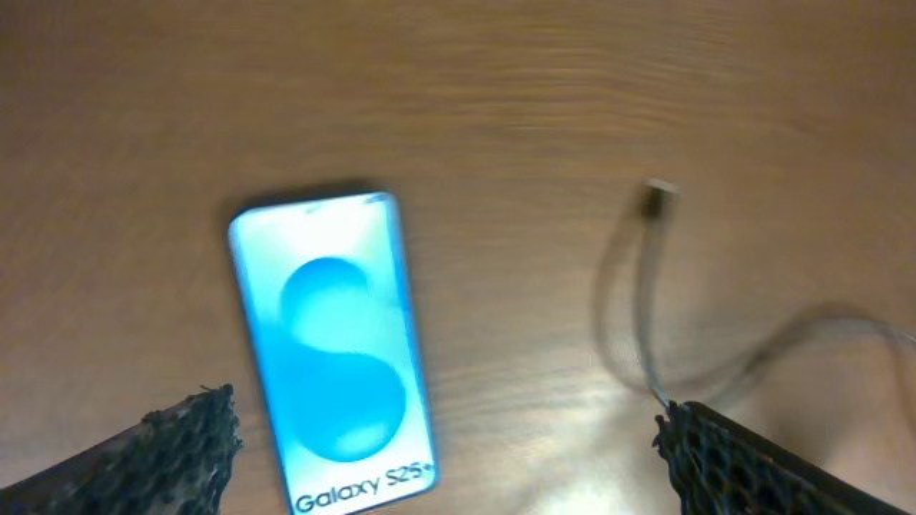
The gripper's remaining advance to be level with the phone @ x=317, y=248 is 127 mm.
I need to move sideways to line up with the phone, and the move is 66 mm left.
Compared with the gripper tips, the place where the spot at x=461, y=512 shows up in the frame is lower.
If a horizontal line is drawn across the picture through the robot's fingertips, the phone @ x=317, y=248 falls above it.
